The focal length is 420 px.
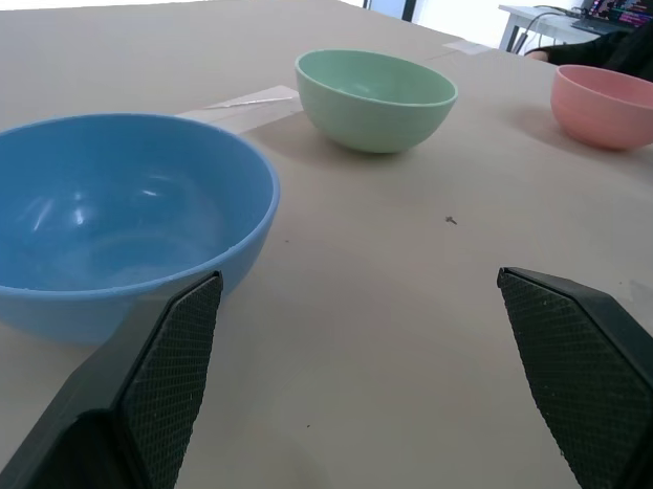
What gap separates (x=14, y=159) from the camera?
19.2cm

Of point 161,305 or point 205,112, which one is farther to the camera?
point 205,112

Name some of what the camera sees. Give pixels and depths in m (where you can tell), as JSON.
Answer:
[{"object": "blue bowl", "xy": [114, 229], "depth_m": 0.221}, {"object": "screen", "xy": [618, 5]}]

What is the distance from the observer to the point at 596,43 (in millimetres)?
1069

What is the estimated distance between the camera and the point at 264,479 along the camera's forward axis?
0.453 ft

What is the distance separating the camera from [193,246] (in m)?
0.223

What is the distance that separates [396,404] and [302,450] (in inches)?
1.71

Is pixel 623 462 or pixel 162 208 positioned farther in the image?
pixel 162 208

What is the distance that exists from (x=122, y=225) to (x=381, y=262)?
0.479 feet

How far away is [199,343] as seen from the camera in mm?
86

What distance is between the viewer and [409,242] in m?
0.261

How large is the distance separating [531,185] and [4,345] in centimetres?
36.8

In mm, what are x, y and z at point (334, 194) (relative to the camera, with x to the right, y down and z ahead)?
(6, -36, 293)

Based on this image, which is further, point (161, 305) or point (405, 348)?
point (405, 348)

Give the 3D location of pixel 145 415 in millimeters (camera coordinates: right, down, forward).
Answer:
(-28, 26, 62)

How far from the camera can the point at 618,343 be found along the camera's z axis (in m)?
0.065

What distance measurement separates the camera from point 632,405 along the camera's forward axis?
61 millimetres

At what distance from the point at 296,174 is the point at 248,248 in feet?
0.549
